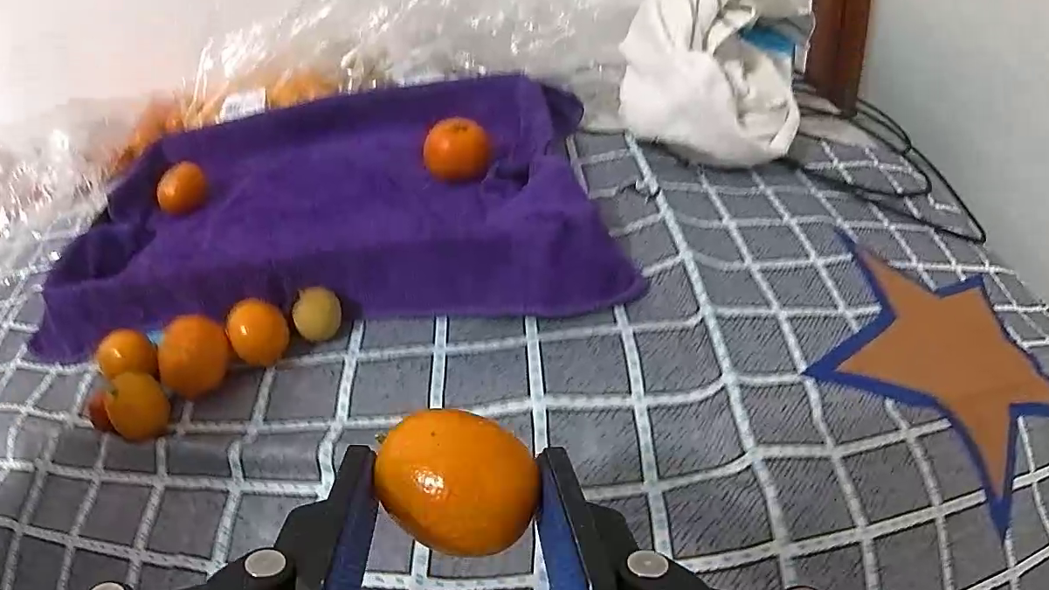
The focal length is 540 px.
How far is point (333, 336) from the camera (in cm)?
26.7
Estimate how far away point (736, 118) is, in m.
0.292
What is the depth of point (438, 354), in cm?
24.7
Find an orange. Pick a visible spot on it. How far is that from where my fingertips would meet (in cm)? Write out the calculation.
Where the fingertips would meet: pixel (457, 474), depth ≈ 12.9 cm
Orange: pixel (456, 481), depth ≈ 10.2 cm
Ahead = object depth − fingertip depth = 10.2 − 12.9 = -2.7 cm
Right of the fingertips ≈ -0.1 cm
Down from the fingertips ≈ -0.6 cm
Distance = √(ahead² + right² + down²) = √((-2.7)² + (-0.1)² + (-0.6)²) = 2.8 cm
